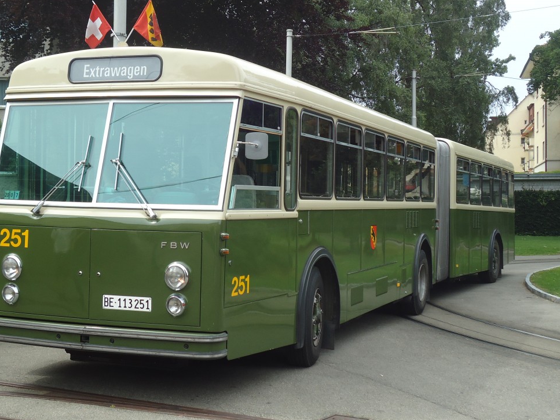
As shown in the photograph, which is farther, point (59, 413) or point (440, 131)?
point (440, 131)

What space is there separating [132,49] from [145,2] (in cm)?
1068

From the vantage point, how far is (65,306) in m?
6.96

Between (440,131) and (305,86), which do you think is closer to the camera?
(305,86)

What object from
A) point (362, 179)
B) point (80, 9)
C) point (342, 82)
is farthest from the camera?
point (342, 82)

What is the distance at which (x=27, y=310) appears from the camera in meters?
7.06

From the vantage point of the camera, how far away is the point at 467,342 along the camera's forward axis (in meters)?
10.9

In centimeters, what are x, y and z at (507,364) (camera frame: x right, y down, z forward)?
(256, 174, 935)

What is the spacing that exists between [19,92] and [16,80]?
0.49 ft

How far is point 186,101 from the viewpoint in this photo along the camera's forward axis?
7.03m

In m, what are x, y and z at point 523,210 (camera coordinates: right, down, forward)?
(13.55, -0.01, 45.99)

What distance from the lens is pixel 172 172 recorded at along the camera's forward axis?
6874 millimetres

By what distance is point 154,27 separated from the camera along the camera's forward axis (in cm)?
1460

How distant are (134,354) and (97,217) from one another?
1.19 metres

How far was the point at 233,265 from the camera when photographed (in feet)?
22.5

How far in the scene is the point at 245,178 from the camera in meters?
7.15

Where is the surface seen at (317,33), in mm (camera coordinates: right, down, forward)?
(945, -4490, 20820)

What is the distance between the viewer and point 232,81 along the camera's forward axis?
7.00 metres

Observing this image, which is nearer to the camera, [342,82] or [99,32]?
[99,32]

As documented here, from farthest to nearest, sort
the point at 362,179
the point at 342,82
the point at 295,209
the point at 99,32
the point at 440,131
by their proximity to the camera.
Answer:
the point at 440,131
the point at 342,82
the point at 99,32
the point at 362,179
the point at 295,209

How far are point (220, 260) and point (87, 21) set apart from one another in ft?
40.2

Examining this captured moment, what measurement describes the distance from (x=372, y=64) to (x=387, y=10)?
2.92 meters

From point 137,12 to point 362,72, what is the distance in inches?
734
